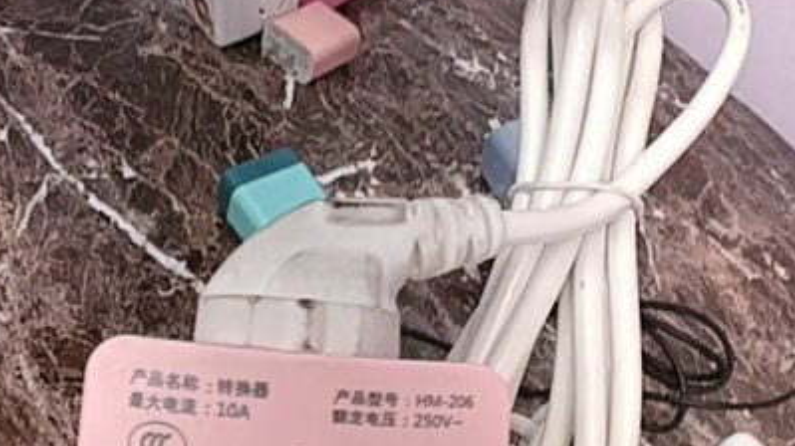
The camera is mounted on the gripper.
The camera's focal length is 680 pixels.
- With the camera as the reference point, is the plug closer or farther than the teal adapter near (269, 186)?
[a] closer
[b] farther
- a
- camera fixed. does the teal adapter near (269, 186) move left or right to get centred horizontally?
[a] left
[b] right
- b
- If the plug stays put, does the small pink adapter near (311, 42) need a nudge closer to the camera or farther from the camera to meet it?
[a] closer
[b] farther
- a
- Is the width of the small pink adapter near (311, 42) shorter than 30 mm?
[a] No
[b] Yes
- a
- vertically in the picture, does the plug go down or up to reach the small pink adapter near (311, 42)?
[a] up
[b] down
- a
